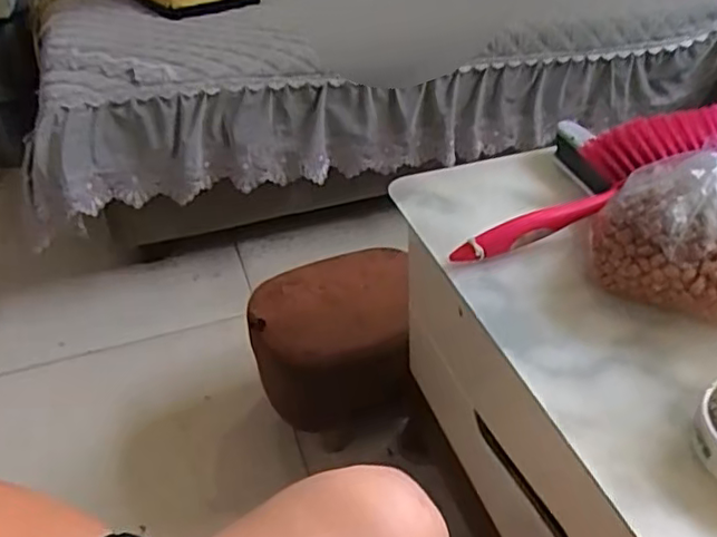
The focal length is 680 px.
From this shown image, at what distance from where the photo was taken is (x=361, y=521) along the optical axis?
1.342ft

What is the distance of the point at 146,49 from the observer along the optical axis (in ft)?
4.21

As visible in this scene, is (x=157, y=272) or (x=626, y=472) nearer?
(x=626, y=472)

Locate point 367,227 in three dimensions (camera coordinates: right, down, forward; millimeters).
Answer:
(21, -91, 1519)

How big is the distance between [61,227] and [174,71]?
0.34m

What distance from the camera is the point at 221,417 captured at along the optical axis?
1.13 meters

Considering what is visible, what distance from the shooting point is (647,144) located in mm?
730

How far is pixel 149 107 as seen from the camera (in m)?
1.19

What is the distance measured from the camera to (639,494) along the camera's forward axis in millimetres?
438

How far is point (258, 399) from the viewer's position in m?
1.13

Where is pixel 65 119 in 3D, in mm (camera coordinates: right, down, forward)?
(-492, -250, 1163)

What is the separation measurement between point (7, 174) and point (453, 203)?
1.42 m

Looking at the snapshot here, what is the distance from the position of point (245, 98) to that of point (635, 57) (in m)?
0.88

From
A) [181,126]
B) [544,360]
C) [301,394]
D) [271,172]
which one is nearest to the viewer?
[544,360]

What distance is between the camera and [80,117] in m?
1.16

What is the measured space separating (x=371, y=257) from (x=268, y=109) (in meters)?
0.38

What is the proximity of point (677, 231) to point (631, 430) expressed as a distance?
0.579 ft

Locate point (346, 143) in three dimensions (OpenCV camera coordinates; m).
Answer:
(-0.024, -0.256, 1.381)

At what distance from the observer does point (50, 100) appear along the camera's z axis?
1.17m

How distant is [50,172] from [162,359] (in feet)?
1.24

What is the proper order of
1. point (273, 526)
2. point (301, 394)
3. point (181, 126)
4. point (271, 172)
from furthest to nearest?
point (271, 172), point (181, 126), point (301, 394), point (273, 526)

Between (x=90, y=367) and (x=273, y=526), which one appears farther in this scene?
(x=90, y=367)

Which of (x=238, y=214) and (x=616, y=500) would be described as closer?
(x=616, y=500)
